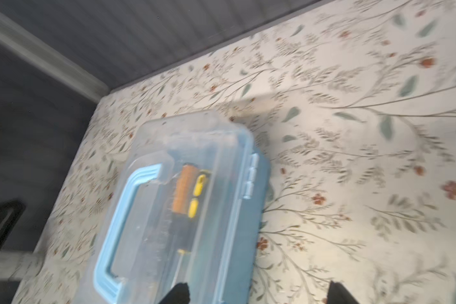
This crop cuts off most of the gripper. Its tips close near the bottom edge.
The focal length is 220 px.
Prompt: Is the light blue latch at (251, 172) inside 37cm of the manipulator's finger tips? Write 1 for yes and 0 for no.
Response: 1

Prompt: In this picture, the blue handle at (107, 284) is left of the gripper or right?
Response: Left

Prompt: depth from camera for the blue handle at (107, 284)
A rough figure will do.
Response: 21cm

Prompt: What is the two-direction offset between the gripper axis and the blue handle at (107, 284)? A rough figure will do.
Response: Left 14cm / down 10cm

